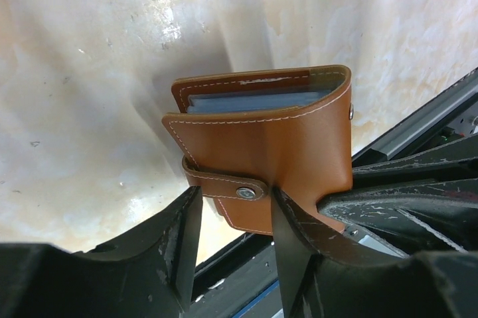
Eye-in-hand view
Is the card holder @ (261, 139) positioned on the left of my jaws?
a) Yes b) No
b
In the image, is the metal snap @ (246, 192) down or up with respect to the card holder @ (261, 139)?
a) down b) up
a
